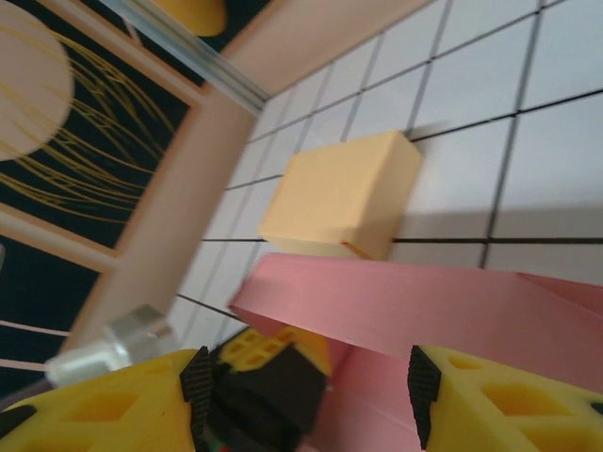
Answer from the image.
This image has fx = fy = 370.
i need the depth for the yellow box at (339, 193)
(A) 12.3 inches (B) 4.0 inches (C) 7.0 inches
(A)
Is the gripper's aim off the yellow box at (339, 193) by no more than 0.9 inches?
(A) Yes (B) No
(B)
